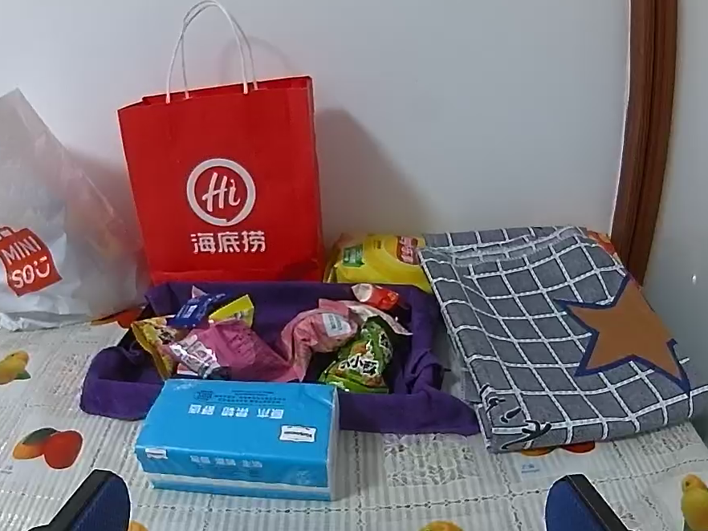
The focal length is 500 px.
- the blue tissue box at (218, 438) grip opening: 3.6 inches.
- viewer distance to the purple cloth tray at (120, 387): 17.6 inches.
- the yellow snack bag at (379, 257) depth: 24.9 inches.
- depth at the blue tissue box at (218, 438): 14.2 inches.
